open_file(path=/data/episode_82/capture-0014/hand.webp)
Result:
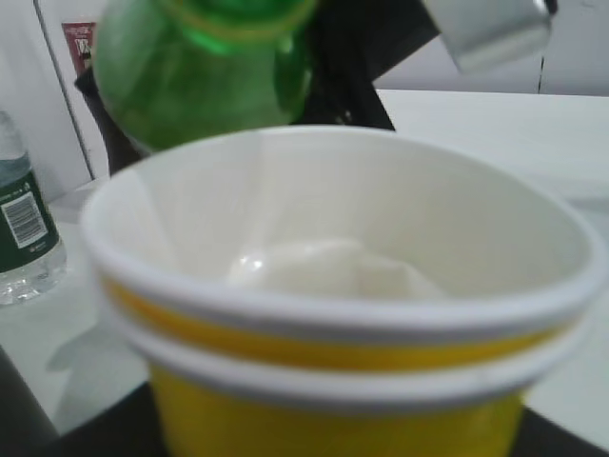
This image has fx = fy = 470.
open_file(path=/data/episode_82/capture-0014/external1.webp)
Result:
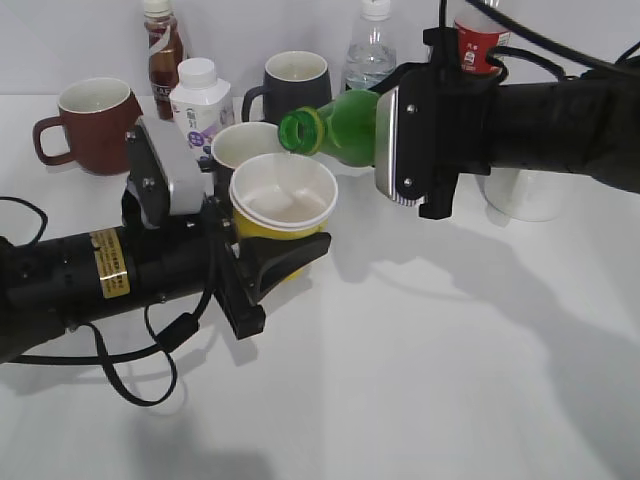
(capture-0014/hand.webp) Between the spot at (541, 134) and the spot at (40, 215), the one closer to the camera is the spot at (40, 215).
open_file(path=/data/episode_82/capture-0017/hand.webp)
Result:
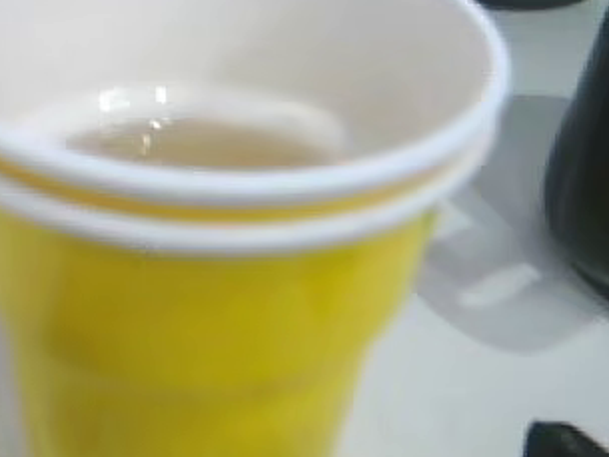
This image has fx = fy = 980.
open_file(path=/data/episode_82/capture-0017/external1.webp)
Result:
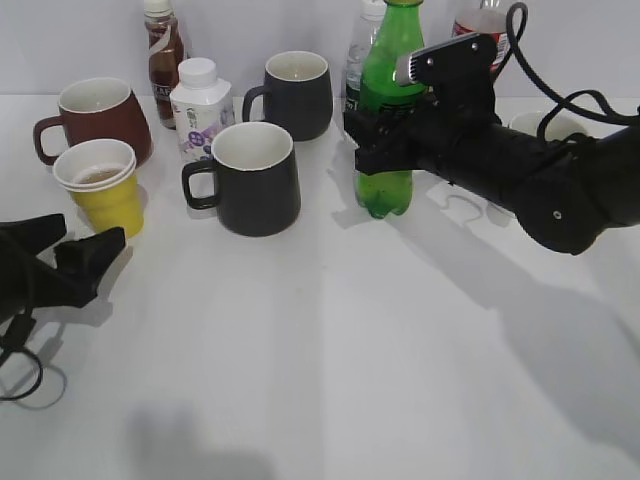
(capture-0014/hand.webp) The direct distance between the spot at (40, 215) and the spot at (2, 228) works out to 2.6 cm.
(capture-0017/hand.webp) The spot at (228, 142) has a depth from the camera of 14.2 cm.
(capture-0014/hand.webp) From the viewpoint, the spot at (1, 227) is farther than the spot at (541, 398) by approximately 7.5 cm.
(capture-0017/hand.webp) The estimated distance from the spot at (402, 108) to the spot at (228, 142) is 2.6 cm.
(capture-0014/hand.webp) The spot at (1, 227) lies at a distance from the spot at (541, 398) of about 29.7 cm.
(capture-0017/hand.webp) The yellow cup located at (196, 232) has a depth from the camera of 9.3 cm.
